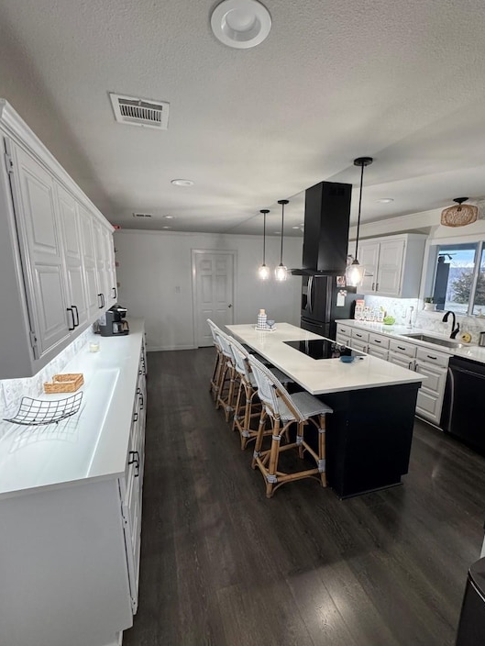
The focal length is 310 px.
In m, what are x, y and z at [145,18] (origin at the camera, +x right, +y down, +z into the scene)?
(-0.31, -0.99, 1.08)

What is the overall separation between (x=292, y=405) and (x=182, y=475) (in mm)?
1182

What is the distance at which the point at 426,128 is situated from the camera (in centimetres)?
178

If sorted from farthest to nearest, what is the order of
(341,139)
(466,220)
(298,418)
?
(466,220), (298,418), (341,139)

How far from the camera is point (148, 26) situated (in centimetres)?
111

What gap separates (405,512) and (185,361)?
4520mm

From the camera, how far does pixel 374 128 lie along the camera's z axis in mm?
1783

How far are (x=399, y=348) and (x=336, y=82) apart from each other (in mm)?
3248

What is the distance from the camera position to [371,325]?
4720 mm

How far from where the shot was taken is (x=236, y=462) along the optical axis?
9.02 ft

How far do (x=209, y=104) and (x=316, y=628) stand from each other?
104 inches

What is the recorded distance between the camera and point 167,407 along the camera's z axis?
12.9ft

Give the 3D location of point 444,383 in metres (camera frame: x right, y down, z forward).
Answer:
(2.18, 0.66, 3.16)

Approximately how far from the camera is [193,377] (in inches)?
199

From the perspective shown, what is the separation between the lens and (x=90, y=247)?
2.41 metres

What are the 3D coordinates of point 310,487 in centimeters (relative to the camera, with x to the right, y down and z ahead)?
(56, 137, 241)

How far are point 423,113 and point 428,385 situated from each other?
110 inches

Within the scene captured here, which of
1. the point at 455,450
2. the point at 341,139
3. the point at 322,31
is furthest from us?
the point at 455,450

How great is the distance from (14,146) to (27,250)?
1.10 feet

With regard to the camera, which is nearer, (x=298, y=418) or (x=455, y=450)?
(x=298, y=418)

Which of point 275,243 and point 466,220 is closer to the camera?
point 466,220

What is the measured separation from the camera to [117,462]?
52.1 inches

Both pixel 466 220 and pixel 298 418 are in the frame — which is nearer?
pixel 298 418
